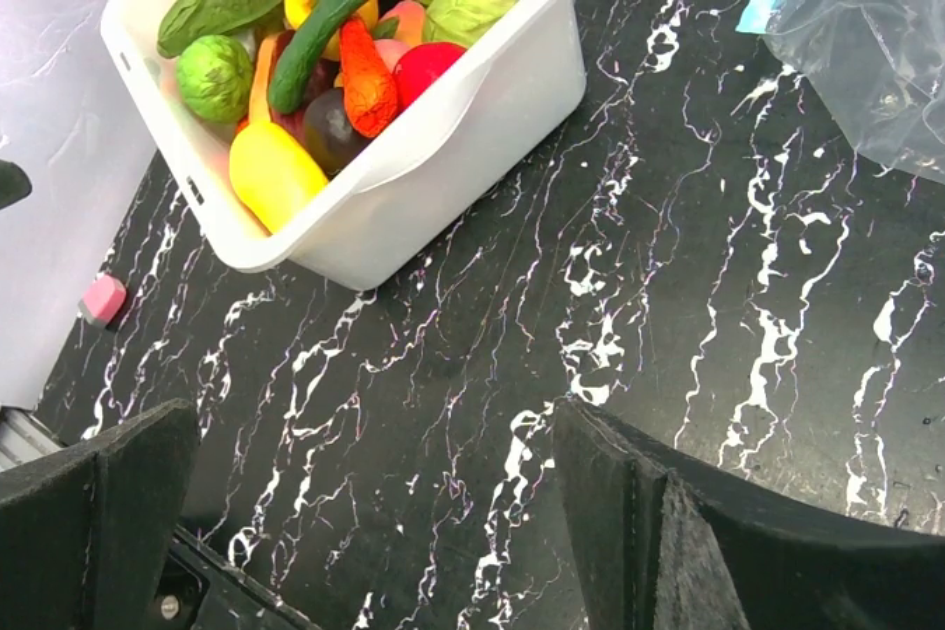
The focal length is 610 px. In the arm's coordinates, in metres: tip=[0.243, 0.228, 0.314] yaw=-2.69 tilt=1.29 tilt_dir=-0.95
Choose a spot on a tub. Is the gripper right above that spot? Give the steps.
Tub: at (441, 182)
Going straight down, the gripper lands at: (610, 513)
Gap right in the picture ~ -0.078 m
Gap up in the picture ~ 0.234 m
Picture right, in the arm's axes = (cos(yaw), sin(yaw)) = (cos(-2.69), sin(-2.69)) = (-0.900, -0.436)
Picture up, in the arm's axes = (-sin(yaw), cos(yaw)) = (0.436, -0.900)
Move = gap right * picture right + gap up * picture up = -0.078 * (-0.900, -0.436) + 0.234 * (0.436, -0.900) = (0.172, -0.177) m
Target = tip + move = (0.243, 0.228) + (0.172, -0.177) = (0.415, 0.051) m
Length of the move = sqrt(0.172**2 + (-0.177)**2) = 0.247 m
Lined up (within 0.02 m)? 0.247 >= 0.02, so no
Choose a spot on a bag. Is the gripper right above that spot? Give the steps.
Bag: at (903, 84)
Going straight down, the gripper lands at: (610, 513)
Gap right in the picture ~ 0.205 m
Gap up in the picture ~ 0.227 m
Picture right, in the arm's axes = (cos(yaw), sin(yaw)) = (cos(-2.69), sin(-2.69)) = (-0.900, -0.436)
Picture up, in the arm's axes = (-sin(yaw), cos(yaw)) = (0.436, -0.900)
Move = gap right * picture right + gap up * picture up = 0.205 * (-0.900, -0.436) + 0.227 * (0.436, -0.900) = (-0.086, -0.294) m
Target = tip + move = (0.243, 0.228) + (-0.086, -0.294) = (0.157, -0.066) m
Length of the move = sqrt((-0.086)**2 + (-0.294)**2) = 0.306 m
Lined up (within 0.02 m)? 0.306 >= 0.02, so no
